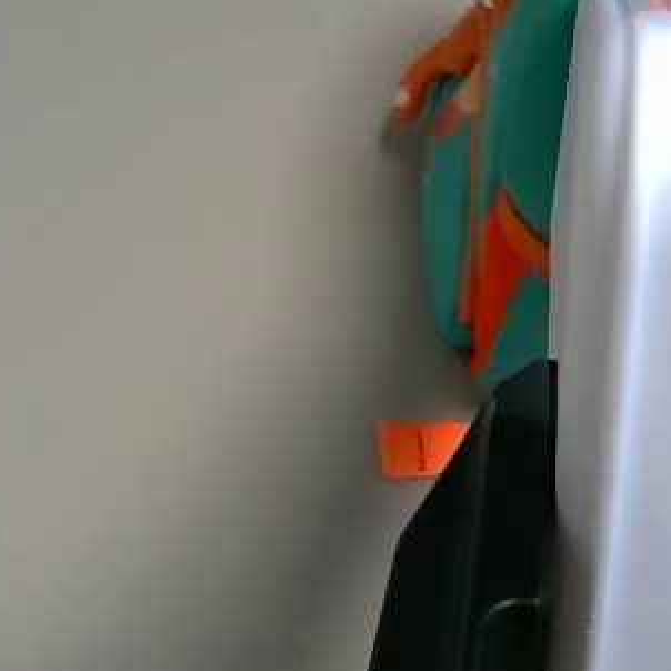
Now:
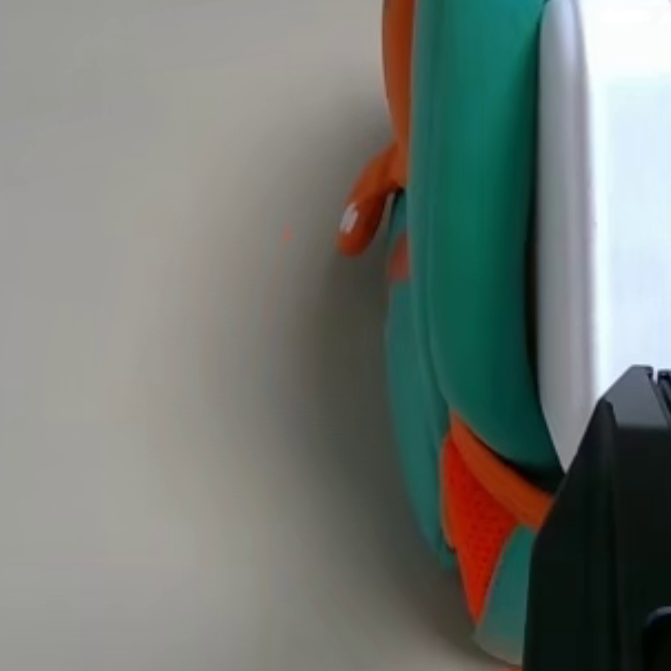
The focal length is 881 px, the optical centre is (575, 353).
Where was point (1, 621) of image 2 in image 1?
[128, 339]
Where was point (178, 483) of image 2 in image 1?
[256, 270]
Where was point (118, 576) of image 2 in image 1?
[211, 323]
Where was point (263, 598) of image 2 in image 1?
[313, 351]
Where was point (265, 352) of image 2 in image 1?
[326, 192]
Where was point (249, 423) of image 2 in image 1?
[311, 238]
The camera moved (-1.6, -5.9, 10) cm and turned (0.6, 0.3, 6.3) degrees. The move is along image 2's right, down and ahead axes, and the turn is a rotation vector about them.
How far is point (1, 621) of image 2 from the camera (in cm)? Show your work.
Same point in image 1: (128, 339)
Lens distortion: small
Without the rotation = (128, 339) rotated by (-0.6, -0.3, -6.3) degrees = (124, 398)
Shift in y = 398 - 621 = -223 px
Pixels from centre = 398 - 353 = 45 px
Depth = (focal length * move down - pixels from centre * move ahead) / shift = (881 * (-5.9) - 45 * 10) / (-223) = (-5197.9 - 450) / (-223) = -5647.9 / (-223) = 25.3 cm
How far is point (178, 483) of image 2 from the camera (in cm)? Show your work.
Same point in image 1: (256, 270)
Lens distortion: small
Without the rotation = (256, 270) rotated by (-0.6, -0.3, -6.3) degrees = (244, 315)
Shift in y = 315 - 483 = -168 px
Pixels from centre = 315 - 353 = -38 px
Depth = (focal length * move down - pixels from centre * move ahead) / shift = (881 * (-5.9) - (-38) * 10) / (-168) = (-5197.9 - (-380)) / (-168) = -4817.9 / (-168) = 28.7 cm
